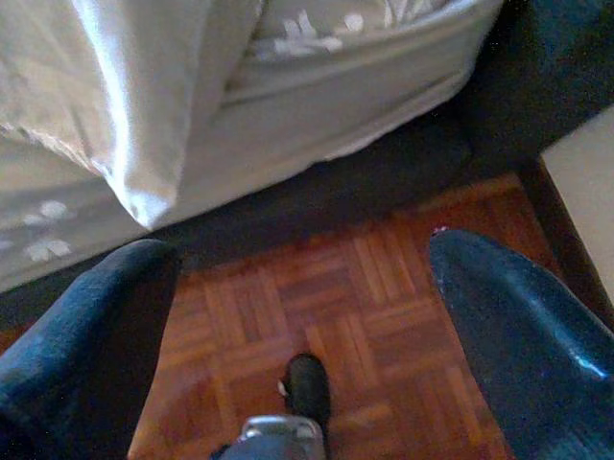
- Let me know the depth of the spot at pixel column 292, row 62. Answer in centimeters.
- 29.1 cm.
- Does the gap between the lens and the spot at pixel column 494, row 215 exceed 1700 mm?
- No.
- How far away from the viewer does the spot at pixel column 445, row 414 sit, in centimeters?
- 63.3 cm.
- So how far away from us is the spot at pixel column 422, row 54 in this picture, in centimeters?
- 32.6 cm.
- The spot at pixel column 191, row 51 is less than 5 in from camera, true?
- No.
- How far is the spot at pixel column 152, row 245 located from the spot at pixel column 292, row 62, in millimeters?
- 239 mm.
